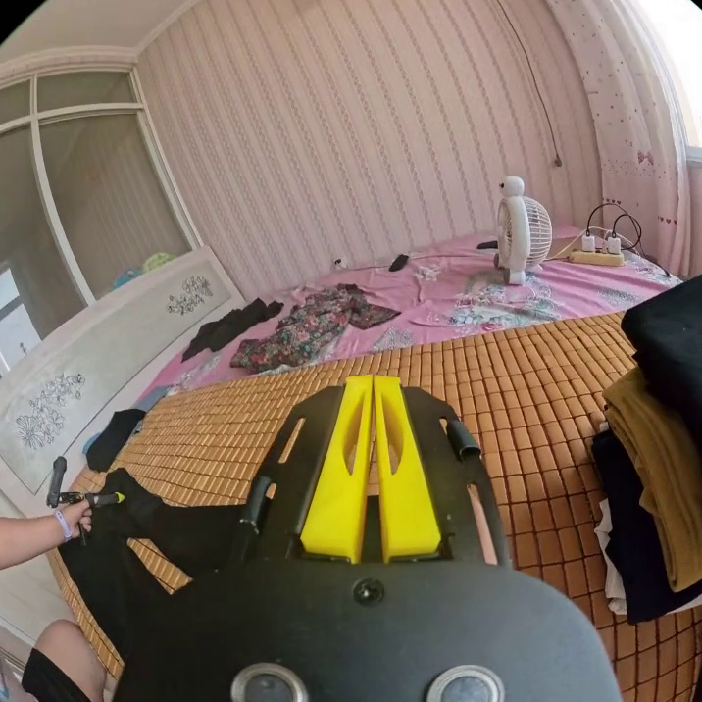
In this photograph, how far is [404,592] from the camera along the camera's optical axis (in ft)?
0.126

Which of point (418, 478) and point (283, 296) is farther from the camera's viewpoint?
point (283, 296)

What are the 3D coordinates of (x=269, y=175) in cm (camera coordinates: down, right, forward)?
(-106.9, -50.7, 145.6)

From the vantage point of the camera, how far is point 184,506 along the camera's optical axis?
44.1 centimetres

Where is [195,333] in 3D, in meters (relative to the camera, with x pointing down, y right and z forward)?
(-0.116, -0.935, 1.516)

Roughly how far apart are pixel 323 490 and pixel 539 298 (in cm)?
74.9

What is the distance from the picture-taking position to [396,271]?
120.7cm

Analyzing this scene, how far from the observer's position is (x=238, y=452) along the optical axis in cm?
53.1

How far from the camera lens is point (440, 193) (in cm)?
132.6

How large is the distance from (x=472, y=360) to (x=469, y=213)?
4.023 ft

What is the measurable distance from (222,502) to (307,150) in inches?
66.56

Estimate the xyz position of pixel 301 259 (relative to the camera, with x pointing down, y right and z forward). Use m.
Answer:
(-0.591, -0.322, 1.716)

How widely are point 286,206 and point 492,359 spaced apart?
1.547m

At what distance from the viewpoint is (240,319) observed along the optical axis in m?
1.394

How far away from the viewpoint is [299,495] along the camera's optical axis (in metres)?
0.065

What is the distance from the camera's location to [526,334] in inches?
19.38

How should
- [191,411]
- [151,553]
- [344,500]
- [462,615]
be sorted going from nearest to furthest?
1. [462,615]
2. [344,500]
3. [151,553]
4. [191,411]

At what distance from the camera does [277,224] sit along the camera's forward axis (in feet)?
5.297

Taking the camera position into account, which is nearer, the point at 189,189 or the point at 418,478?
the point at 418,478

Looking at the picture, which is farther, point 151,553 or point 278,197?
point 278,197

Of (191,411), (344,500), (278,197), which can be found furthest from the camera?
(278,197)

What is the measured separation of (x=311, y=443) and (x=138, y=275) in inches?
75.31

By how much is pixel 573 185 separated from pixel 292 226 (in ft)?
5.480
